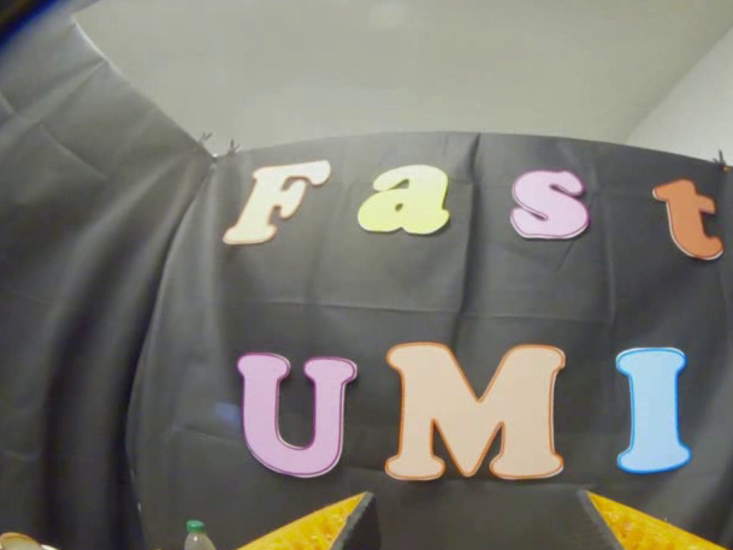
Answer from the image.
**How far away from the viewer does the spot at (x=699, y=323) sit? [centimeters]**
60 centimeters

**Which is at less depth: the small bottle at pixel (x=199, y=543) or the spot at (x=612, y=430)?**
the small bottle at pixel (x=199, y=543)

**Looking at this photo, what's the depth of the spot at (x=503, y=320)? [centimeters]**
72 centimeters

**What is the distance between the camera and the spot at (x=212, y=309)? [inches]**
36 inches

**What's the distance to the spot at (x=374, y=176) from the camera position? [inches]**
38 inches

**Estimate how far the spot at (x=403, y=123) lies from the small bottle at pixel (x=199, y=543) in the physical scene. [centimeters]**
257 centimeters

